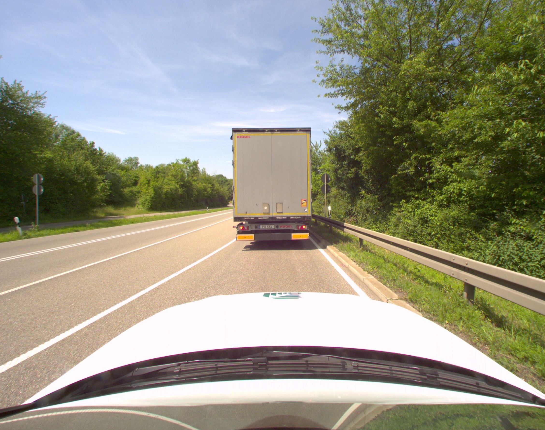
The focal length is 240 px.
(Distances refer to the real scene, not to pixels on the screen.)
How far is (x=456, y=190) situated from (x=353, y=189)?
886cm

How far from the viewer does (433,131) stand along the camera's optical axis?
16.8 ft

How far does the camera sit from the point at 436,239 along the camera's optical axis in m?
6.81

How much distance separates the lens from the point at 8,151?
18.2 metres

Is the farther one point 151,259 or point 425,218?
point 425,218

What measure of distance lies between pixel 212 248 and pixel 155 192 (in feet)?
131

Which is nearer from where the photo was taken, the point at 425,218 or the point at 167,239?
the point at 425,218

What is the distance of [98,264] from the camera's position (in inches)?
249

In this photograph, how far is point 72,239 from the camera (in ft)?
36.5

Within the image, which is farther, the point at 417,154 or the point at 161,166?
the point at 161,166

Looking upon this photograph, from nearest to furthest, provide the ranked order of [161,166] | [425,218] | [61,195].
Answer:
[425,218]
[61,195]
[161,166]

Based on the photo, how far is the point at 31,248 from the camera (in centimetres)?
890

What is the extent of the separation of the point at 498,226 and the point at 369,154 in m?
8.26

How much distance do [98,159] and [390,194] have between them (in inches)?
1975

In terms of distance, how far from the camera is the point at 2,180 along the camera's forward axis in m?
20.7

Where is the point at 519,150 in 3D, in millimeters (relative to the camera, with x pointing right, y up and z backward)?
(4758, 1221, -4328)

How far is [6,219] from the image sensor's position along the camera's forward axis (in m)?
18.3

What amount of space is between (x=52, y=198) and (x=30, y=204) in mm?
3624

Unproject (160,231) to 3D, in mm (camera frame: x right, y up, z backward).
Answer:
(-6506, -908, -13985)

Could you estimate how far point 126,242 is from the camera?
32.1ft

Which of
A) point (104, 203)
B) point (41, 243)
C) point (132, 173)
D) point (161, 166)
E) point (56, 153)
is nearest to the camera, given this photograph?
point (41, 243)

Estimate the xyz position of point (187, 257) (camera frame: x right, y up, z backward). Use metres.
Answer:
(-2.42, -1.18, -6.90)

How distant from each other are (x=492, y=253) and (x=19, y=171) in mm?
32092
